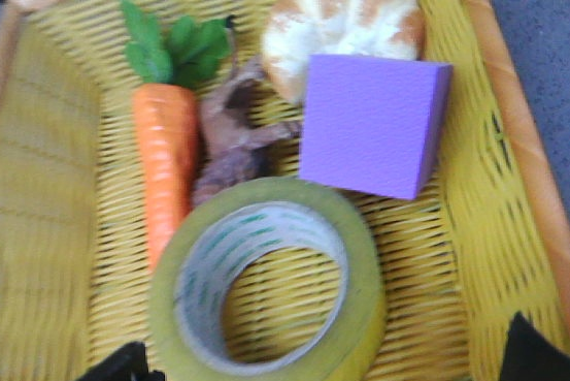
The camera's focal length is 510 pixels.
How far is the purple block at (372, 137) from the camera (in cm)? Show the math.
True size ≈ 6.1 cm
Endpoints: (367, 193), (381, 58)
Size in pixels = √((381 - 367)² + (193 - 58)²) = 136 px
Depth = focal length × true size / size in pixels = 510 × 6.1 / 136 = 22.9 cm
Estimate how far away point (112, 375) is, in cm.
9.6
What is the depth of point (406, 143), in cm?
23.3
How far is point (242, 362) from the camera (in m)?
0.275
